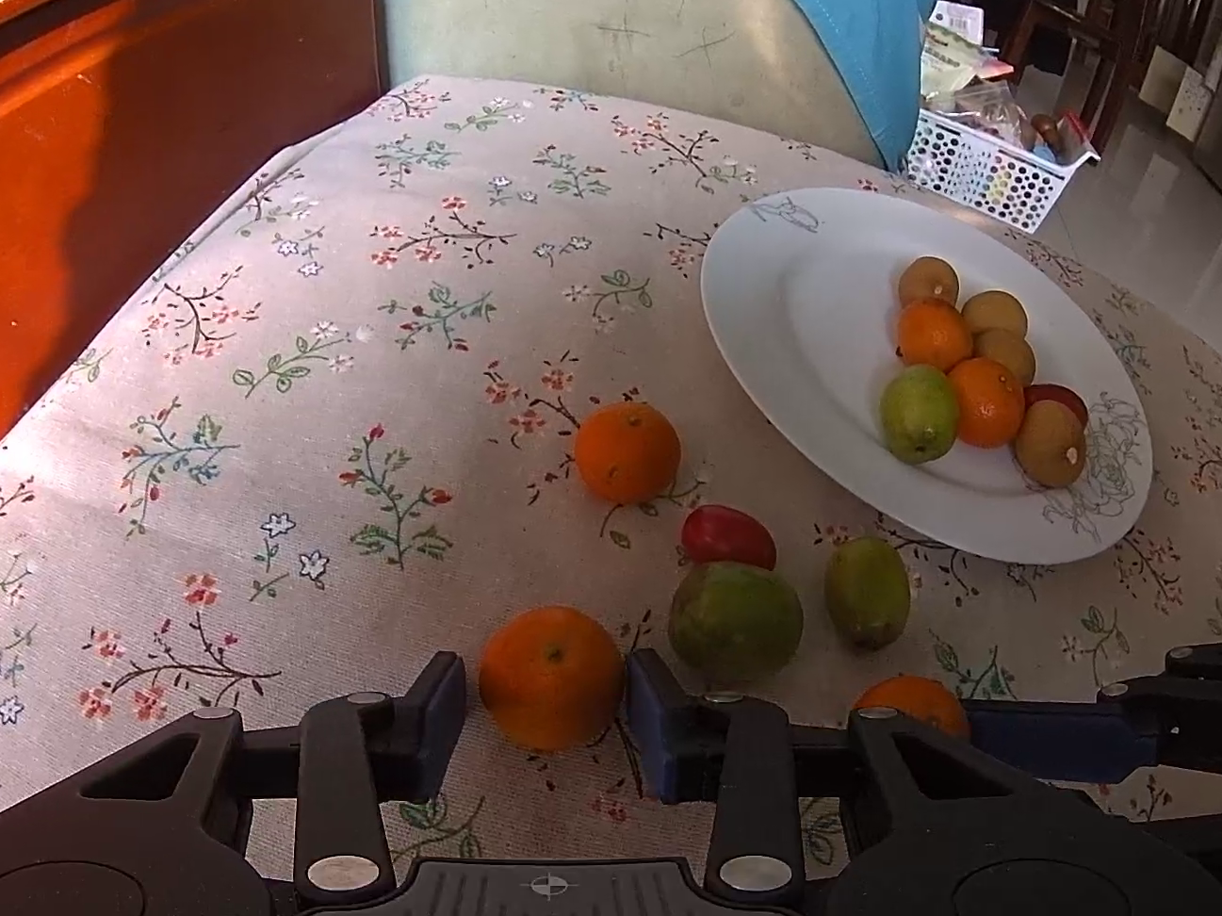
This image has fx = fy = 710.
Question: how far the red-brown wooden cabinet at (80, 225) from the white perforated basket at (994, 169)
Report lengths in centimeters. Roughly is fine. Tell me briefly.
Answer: That's roughly 131 cm.

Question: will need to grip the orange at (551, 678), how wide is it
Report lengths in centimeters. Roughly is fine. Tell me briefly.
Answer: The orange at (551, 678): about 3 cm.

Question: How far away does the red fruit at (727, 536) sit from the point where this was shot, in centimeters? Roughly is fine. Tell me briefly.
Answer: I'd say 18 cm.

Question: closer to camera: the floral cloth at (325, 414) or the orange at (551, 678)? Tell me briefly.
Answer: The orange, by the look of it.

